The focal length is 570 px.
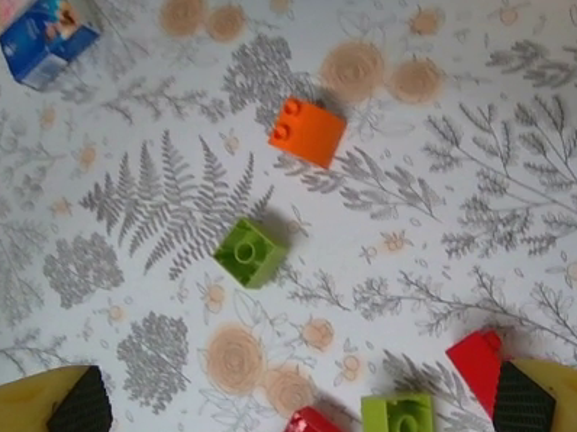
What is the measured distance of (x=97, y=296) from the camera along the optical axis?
1.337 ft

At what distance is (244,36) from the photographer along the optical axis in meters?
0.39

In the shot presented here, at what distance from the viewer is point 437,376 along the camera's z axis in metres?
0.31

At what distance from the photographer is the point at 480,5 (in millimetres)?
326

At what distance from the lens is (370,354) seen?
0.33 m

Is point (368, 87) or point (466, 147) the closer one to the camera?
point (466, 147)

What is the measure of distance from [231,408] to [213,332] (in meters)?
0.05

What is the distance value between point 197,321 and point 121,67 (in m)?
0.20

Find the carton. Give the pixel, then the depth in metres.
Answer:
(42,13), 0.433 metres

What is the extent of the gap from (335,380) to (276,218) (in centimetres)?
10.3

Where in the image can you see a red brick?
(476, 355)

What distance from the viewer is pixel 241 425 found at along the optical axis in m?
0.35

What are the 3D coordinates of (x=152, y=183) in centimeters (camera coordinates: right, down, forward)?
(-9.6, -2.4, 40.2)

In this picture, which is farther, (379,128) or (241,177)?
(241,177)

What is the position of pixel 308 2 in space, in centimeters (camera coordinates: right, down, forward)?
(1.3, -14.4, 37.2)

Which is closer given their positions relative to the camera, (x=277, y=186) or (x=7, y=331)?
(x=277, y=186)

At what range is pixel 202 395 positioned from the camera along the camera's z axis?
0.36 metres

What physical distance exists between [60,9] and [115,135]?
4.31 inches

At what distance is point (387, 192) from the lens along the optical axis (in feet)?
1.09
